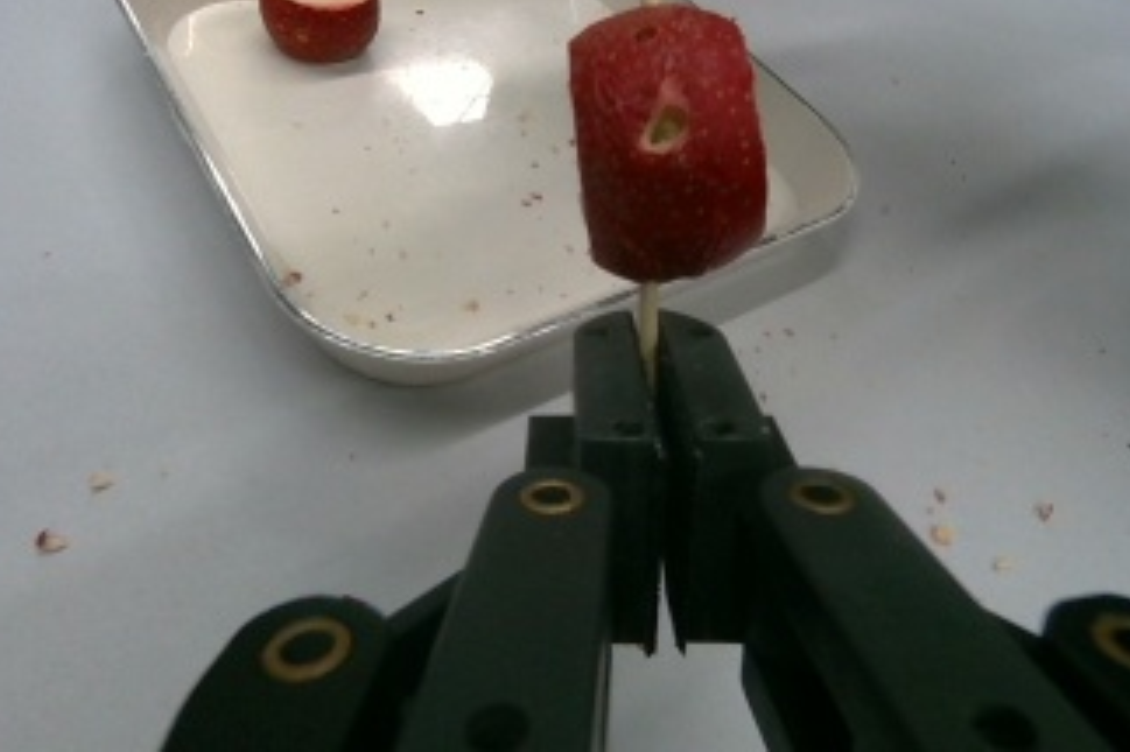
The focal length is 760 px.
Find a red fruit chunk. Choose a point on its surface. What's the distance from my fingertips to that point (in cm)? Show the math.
Where the fingertips would meet: pixel (628, 383), depth ≈ 11.4 cm
Red fruit chunk: pixel (673, 173), depth ≈ 7.2 cm
Ahead = object depth - fingertip depth = 7.2 - 11.4 = -4.2 cm
Right of the fingertips ≈ 0.1 cm
Down from the fingertips ≈ -2.2 cm
Straight-line distance = sqrt(ahead^2 + right^2 + down^2) = sqrt((-4.2)^2 + 0.1^2 + (-2.2)^2) = 4.7 cm
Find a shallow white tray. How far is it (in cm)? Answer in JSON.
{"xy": [390, 169], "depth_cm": 17.9}
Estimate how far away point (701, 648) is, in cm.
12.4
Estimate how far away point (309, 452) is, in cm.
13.4
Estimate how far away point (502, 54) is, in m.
0.218
